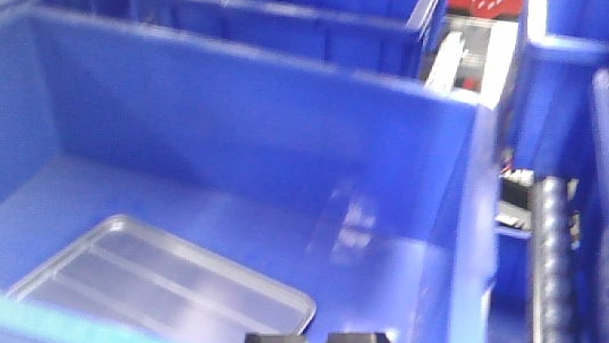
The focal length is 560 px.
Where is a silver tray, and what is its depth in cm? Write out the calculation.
Position in the image: (162, 289)
Opposite edges: (57, 253), (311, 321)
Apparent size = √((311 − 57)² + (321 − 253)²) = 263 px
True size ≈ 23.9 cm
Distance from the camera = focal length × true size / apparent size = 560 × 23.9 / 263 = 50.9 cm
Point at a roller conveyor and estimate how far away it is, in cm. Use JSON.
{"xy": [553, 339], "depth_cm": 49.9}
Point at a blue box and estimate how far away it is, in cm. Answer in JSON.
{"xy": [287, 90], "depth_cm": 51.9}
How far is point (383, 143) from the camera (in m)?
0.518
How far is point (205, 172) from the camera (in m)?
0.599
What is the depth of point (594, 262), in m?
0.508
